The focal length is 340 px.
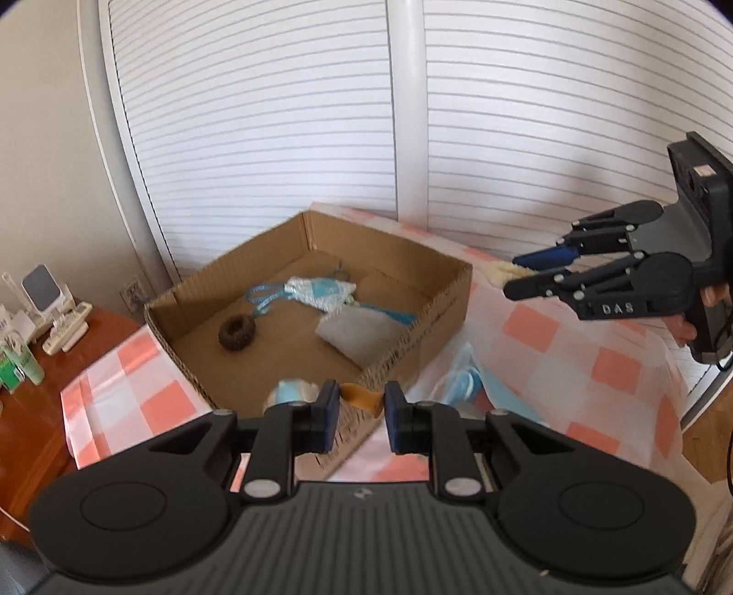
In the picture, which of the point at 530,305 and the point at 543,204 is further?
the point at 543,204

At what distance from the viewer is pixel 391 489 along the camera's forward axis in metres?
0.060

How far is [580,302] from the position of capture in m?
0.182

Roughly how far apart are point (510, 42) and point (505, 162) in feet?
0.607

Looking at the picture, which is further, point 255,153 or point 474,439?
point 255,153

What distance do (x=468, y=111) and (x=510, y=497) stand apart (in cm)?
48.9

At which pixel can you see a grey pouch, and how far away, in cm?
(355, 331), 32.3 cm

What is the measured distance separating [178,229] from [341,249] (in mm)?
627

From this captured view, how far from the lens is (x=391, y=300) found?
37.9cm

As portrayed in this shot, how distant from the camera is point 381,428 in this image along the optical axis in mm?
280

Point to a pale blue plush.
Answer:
(292, 393)

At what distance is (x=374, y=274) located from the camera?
1.346 feet

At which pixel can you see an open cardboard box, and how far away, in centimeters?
(440, 320), 29.3 centimeters

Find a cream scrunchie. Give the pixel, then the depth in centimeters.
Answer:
[502,275], 25.1 centimeters

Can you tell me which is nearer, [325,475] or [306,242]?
[325,475]

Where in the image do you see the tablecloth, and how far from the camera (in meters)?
[572,348], 0.318 meters

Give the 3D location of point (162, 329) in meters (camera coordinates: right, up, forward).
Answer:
(-0.225, -0.025, 0.335)

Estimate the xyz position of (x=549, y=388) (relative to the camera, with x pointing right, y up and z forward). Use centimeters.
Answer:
(17.8, -7.8, 28.7)

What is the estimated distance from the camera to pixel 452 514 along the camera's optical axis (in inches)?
2.03

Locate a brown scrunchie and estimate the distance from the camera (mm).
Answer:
(237, 333), 345 mm

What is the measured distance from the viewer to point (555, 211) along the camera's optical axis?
45.5 cm

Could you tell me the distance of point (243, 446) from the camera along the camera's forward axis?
0.090m

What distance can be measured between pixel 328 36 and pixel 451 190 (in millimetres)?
327
